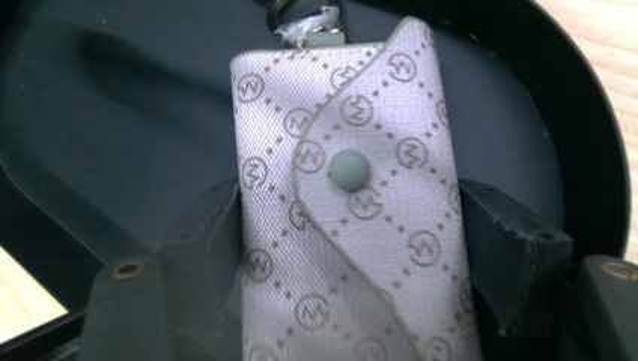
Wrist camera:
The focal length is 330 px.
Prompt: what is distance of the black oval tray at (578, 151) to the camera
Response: about 8.7 centimeters

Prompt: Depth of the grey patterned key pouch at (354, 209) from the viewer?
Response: about 7.8 centimeters

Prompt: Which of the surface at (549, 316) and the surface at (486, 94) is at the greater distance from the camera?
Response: the surface at (486, 94)

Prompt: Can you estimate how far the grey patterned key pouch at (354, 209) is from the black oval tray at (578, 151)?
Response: about 6.4 centimeters

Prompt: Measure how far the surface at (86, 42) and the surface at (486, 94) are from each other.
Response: about 19.0 centimeters

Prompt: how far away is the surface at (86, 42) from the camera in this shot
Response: about 16.8 centimeters

